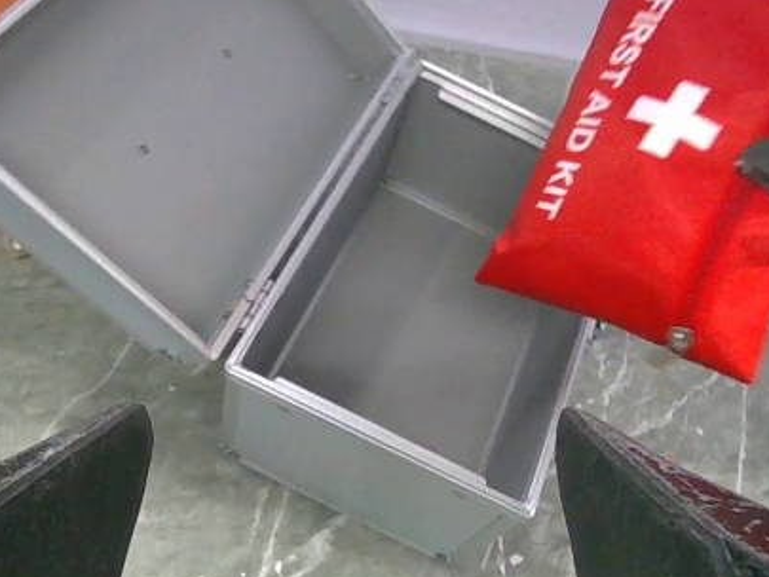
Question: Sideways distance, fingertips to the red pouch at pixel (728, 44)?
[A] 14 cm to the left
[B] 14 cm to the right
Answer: B

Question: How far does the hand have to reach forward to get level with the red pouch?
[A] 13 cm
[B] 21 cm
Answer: B

